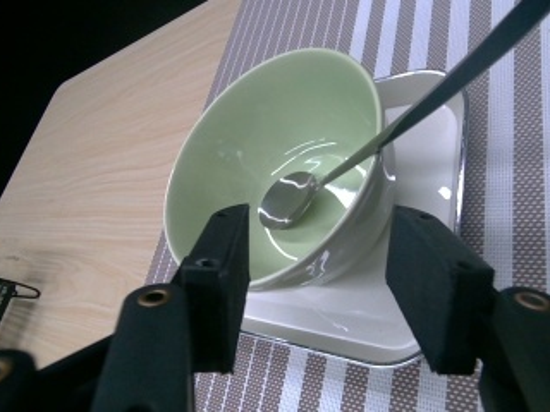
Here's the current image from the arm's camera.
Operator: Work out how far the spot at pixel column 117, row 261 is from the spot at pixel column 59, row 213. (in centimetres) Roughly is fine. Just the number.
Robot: 18
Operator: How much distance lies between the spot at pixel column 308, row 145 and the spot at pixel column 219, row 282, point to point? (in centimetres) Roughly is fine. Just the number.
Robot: 16
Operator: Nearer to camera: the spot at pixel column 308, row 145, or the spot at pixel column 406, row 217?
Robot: spot at pixel column 406, row 217
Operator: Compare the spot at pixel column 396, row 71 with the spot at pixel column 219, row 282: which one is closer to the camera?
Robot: spot at pixel column 219, row 282
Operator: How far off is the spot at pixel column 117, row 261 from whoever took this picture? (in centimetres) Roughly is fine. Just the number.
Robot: 34
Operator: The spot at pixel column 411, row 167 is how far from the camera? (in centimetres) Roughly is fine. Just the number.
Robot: 20
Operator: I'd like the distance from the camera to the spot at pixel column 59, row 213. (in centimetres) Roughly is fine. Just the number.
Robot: 47
